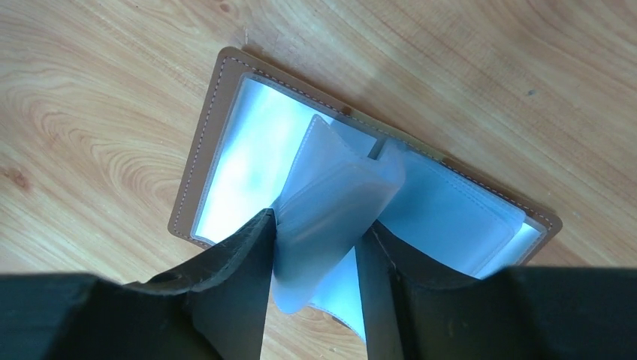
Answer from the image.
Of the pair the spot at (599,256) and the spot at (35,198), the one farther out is the spot at (35,198).
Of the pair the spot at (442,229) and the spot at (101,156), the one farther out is the spot at (101,156).
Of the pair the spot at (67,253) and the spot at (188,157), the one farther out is the spot at (67,253).
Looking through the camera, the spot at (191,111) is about 15.3 cm away.
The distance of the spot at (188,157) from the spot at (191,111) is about 2.4 cm.
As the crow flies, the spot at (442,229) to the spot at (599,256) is 7.0 cm.
